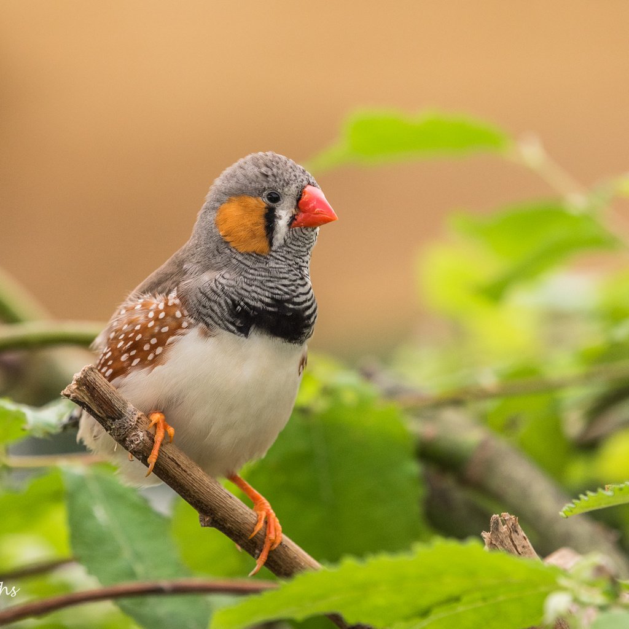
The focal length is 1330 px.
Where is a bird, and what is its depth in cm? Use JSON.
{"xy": [222, 331], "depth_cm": 28.6}
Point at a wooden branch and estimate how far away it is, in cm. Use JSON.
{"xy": [180, 472], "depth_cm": 24.2}
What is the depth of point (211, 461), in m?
0.299
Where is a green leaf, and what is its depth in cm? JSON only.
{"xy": [328, 478], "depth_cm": 32.0}
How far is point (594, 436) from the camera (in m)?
0.368
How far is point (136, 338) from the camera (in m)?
0.291
